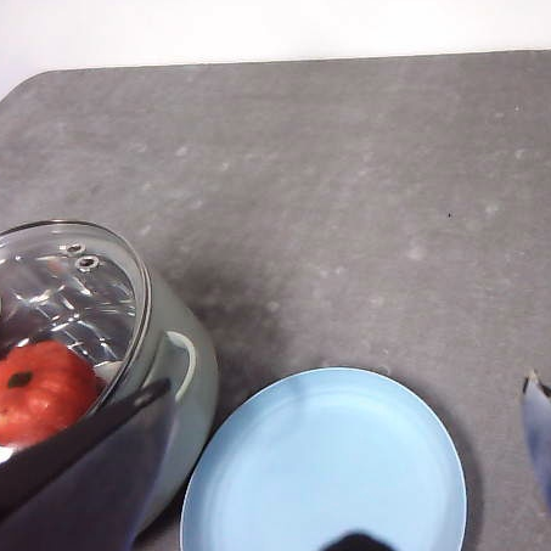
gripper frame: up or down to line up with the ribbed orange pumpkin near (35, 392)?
You'd move down.
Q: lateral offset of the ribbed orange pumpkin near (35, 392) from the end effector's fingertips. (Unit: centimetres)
21.6 cm to the left, roughly.
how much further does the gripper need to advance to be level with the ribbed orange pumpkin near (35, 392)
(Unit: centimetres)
Roughly 21.4 cm.
